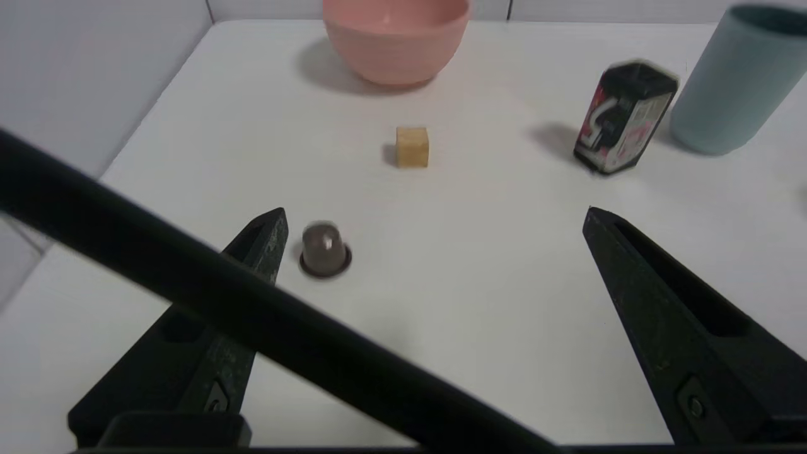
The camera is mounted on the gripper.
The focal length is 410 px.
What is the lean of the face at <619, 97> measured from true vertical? Roughly 2 degrees
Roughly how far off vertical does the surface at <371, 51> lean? Roughly 16 degrees
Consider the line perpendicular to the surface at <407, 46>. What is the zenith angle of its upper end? Roughly 73 degrees
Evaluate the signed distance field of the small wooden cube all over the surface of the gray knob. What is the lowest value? Roughly 9.5 cm
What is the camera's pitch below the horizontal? Roughly 48 degrees
